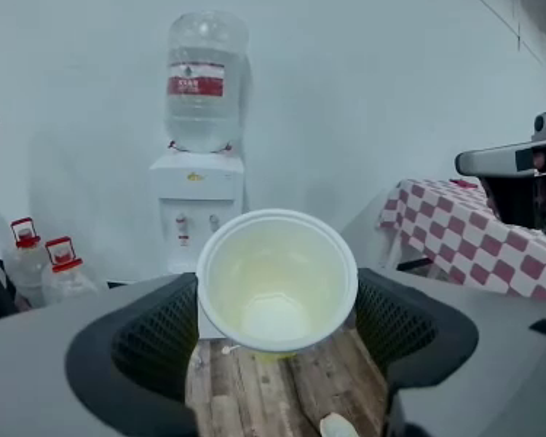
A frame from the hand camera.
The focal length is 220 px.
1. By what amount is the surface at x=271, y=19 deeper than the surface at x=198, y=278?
Approx. 57.6cm
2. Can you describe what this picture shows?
A gripper holds a round white container in front of a pale wall, with a water dispenser behind it and a checked cloth to the right.
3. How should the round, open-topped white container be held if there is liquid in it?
Keep it upright and move it slowly so that nothing spills.
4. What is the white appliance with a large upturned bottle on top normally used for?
Dispensing drinking water
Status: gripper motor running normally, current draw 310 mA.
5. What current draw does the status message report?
310 mA
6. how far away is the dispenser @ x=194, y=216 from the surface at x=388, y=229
Approx. 115.1cm
